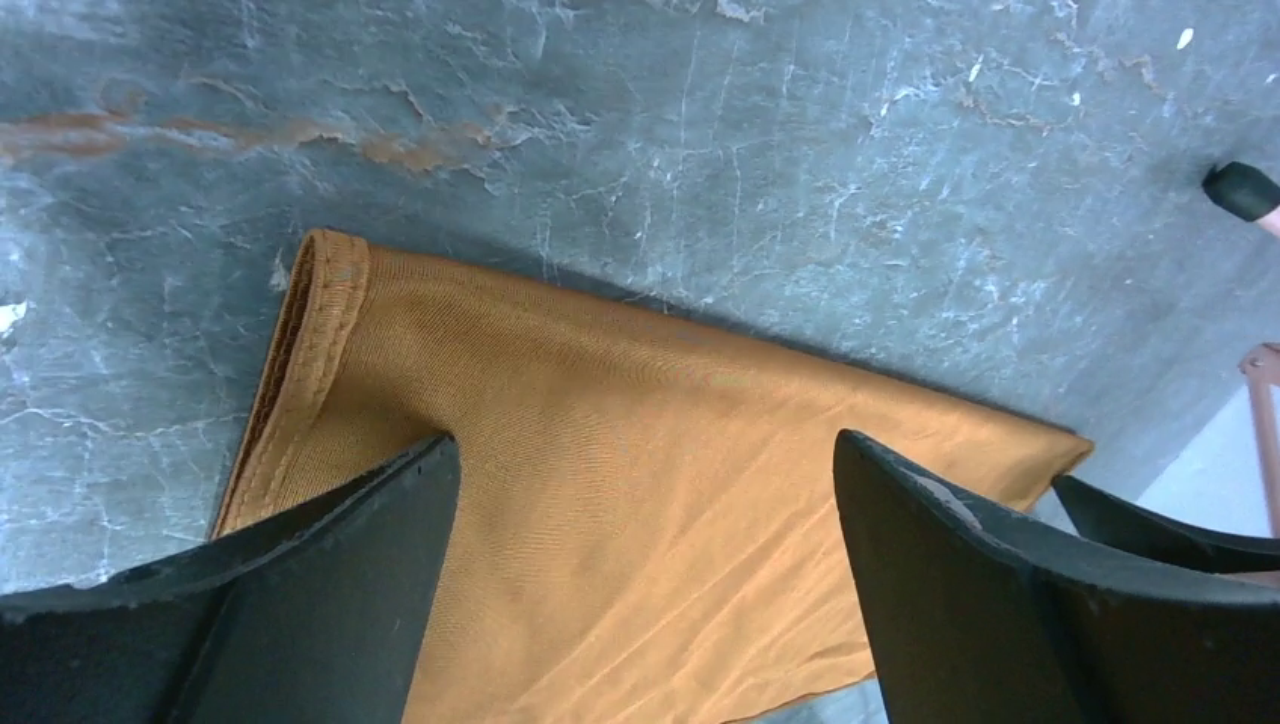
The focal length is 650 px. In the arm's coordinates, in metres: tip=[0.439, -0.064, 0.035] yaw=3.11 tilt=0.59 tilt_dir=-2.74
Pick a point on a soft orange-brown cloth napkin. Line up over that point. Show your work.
Soft orange-brown cloth napkin: at (646, 599)
Where the gripper would land: (598, 395)
Gap right in the image ≈ 0.015 m
Gap up in the image ≈ -0.106 m
Image right, in the arm's axes = (cos(yaw), sin(yaw)) = (cos(3.11), sin(3.11)) = (-1.000, 0.032)
Image up, in the arm's axes = (-sin(yaw), cos(yaw)) = (-0.032, -1.000)
Move = gap right × image right + gap up × image up = 0.015 × (-1.000, 0.032) + (-0.106) × (-0.032, -1.000) = (-0.012, 0.106) m
New position = tip + move = (0.439, -0.064) + (-0.012, 0.106) = (0.427, 0.042) m
Distance to move = √((-0.012)² + 0.106²) = 0.107 m
Lined up before the move (within 0.02 m)? 0.107 ≥ 0.02, so no
